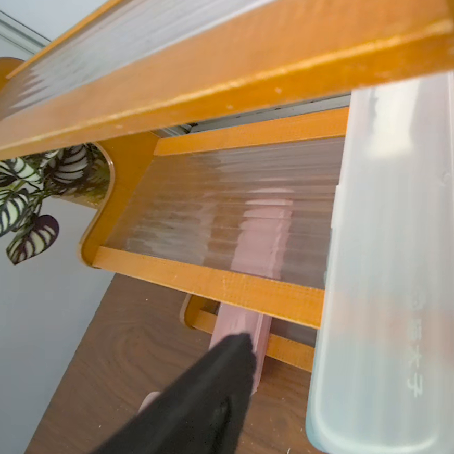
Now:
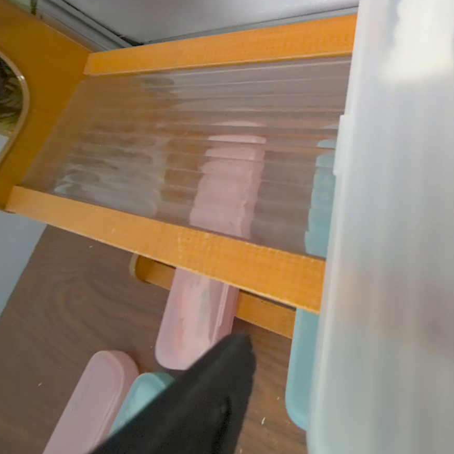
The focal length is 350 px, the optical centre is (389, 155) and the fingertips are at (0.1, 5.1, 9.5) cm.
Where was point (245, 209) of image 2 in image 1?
[276, 256]
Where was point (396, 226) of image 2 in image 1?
[372, 261]
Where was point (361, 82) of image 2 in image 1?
[351, 160]
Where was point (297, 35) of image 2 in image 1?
[312, 122]
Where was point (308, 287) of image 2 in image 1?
[313, 309]
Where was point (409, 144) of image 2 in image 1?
[382, 203]
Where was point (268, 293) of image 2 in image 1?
[287, 316]
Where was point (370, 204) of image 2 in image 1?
[356, 246]
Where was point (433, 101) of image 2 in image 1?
[397, 172]
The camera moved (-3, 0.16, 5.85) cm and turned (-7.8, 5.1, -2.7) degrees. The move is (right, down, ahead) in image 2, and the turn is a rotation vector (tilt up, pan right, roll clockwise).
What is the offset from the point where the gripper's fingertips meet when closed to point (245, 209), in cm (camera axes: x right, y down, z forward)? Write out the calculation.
Same point in image 1: (276, 256)
Lens distortion: small
Without the rotation = (276, 256) rotated by (7.8, -5.1, 2.7) degrees = (241, 202)
Shift in y = 202 - 209 = -7 px, too small to triangulate
Depth by eye: about 17.8 cm
Right of the camera: about -7.4 cm
Down from the camera: about 2.6 cm
From the fingertips = (right, down, depth) - fingertips = (-7.4, 2.6, 17.8) - (0.1, 5.1, 9.5) = (-7.5, -2.5, 8.3) cm
If I closed now, would that point be between the fingertips? no
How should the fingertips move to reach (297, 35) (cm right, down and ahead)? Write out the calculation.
Same point in image 1: (312, 122)
Lens distortion: small, but non-square pixels can throw off triangulation
Depth by eye: about 21.1 cm
Right of the camera: about -5.6 cm
Down from the camera: about -6.8 cm
From the fingertips = (right, down, depth) - fingertips = (-5.6, -6.8, 21.1) - (0.1, 5.1, 9.5) = (-5.7, -11.9, 11.6) cm
If I closed now, would that point be between the fingertips? no
